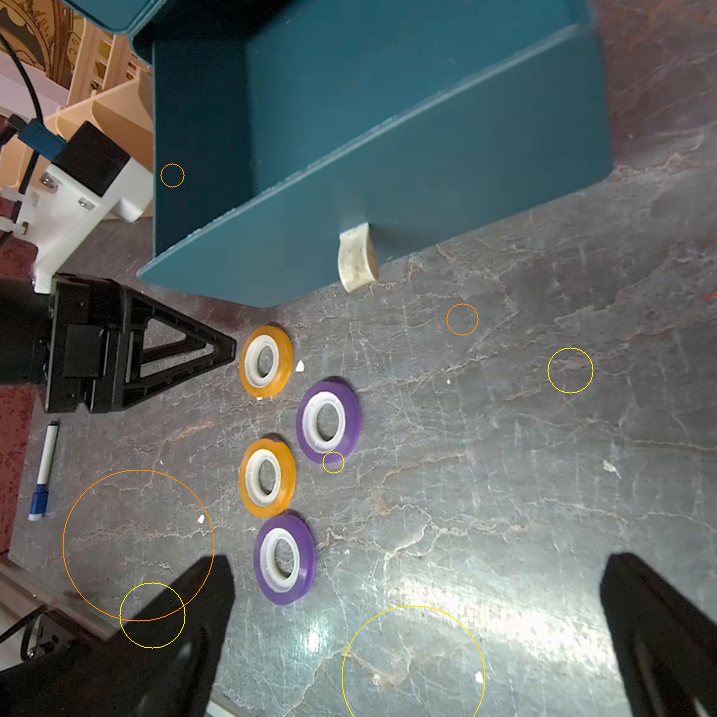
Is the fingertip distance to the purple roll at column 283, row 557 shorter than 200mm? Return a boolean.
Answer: false
